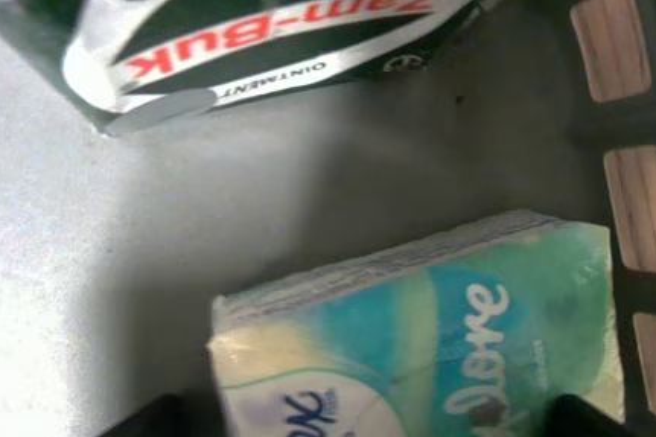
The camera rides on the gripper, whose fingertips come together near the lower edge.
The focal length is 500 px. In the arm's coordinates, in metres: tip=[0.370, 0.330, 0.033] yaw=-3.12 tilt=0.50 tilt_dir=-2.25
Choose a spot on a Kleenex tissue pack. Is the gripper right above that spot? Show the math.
Kleenex tissue pack: at (422, 372)
Spot straight below the gripper: (358, 423)
Offset right in the picture ≈ 0.005 m
Offset up in the picture ≈ 0.015 m
Picture right, in the arm's axes = (cos(yaw), sin(yaw)) = (cos(-3.12), sin(-3.12)) = (-1.000, -0.022)
Picture up, in the arm's axes = (-sin(yaw), cos(yaw)) = (0.022, -1.000)
Move = offset right × picture right + offset up × picture up = 0.005 × (-1.000, -0.022) + 0.015 × (0.022, -1.000) = (-0.005, -0.015) m
Goal = tip + move = (0.370, 0.330) + (-0.005, -0.015) = (0.365, 0.315) m
Distance to move = √((-0.005)² + (-0.015)²) = 0.016 m
Lined up (within 0.02 m)? 0.016 < 0.02, so yes
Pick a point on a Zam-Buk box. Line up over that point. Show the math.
Zam-Buk box: at (283, 43)
Spot straight below the gripper: (358, 423)
Offset right in the picture ≈ -0.018 m
Offset up in the picture ≈ 0.064 m
Picture right, in the arm's axes = (cos(yaw), sin(yaw)) = (cos(-3.12), sin(-3.12)) = (-1.000, -0.022)
Picture up, in the arm's axes = (-sin(yaw), cos(yaw)) = (0.022, -1.000)
Move = offset right × picture right + offset up × picture up = -0.018 × (-1.000, -0.022) + 0.064 × (0.022, -1.000) = (0.019, -0.064) m
Goal = tip + move = (0.370, 0.330) + (0.019, -0.064) = (0.389, 0.266) m
Distance to move = √(0.019² + (-0.064)²) = 0.067 m
Lined up to begin with (within 0.02 m)? 0.067 ≥ 0.02, so no
